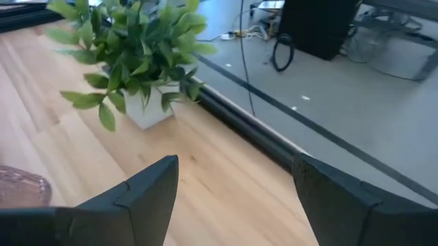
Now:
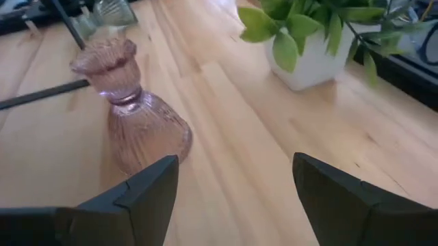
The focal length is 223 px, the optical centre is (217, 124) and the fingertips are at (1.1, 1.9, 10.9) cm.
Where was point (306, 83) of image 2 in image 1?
[149, 123]
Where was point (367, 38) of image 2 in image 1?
[167, 98]
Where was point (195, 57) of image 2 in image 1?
[53, 108]
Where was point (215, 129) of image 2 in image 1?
[74, 176]
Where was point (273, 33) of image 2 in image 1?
[98, 102]
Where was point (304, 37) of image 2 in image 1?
[123, 101]
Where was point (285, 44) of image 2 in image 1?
[105, 111]
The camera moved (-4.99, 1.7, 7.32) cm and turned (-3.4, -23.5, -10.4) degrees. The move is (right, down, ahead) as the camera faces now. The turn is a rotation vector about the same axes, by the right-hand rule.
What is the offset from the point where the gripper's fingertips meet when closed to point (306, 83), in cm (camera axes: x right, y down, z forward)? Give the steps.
Same point in image 1: (149, 123)
Lens distortion: small
With the camera's turn undone = (149, 123) rotated by (3.4, 23.5, 10.4) degrees = (244, 106)
Parallax in x = 244 − 306 = -62 px
Pixels from centre = 244 − 217 = 27 px
Depth = (focal length × move right − pixels from centre × move ahead) ÷ parallax = (223 × (-4.99) − 27 × 7.32) ÷ (-62) = (-1112.77 − 197.64) ÷ (-62) = -1310.41 ÷ (-62) = 21.1 cm
Right of the camera = (x − centre x) × depth ÷ focal length = (306 − 217) × 21.1 ÷ 223 = 8.4 cm
Down from the camera = (y − centre y) × depth ÷ focal length = (83 − 124) × 21.1 ÷ 223 = -3.9 cm
Offset = (right, down, depth) − fingertips = (8.4, -3.9, 21.1) − (1.1, 1.9, 10.9) = (7.3, -5.8, 10.2) cm
Between the fingers? no
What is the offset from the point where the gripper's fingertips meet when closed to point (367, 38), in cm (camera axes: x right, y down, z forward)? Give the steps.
Same point in image 1: (167, 98)
Lens distortion: small
With the camera's turn undone = (167, 98) rotated by (3.4, 23.5, 10.4) degrees = (266, 84)
Parallax in x = 266 − 367 = -101 px
Pixels from centre = 266 − 217 = 49 px
Depth = (focal length × move right − pixels from centre × move ahead) ÷ parallax = (223 × (-4.99) − 49 × 7.32) ÷ (-101) = (-1112.77 − 358.68) ÷ (-101) = -1471.45 ÷ (-101) = 14.6 cm
Right of the camera ≈ 10.0 cm
Down from the camera ≈ -5.7 cm
Offset = (right, down, depth) − fingertips = (10.0, -5.7, 14.6) − (1.1, 1.9, 10.9) = (8.9, -7.6, 3.7) cm
Between the fingers? no
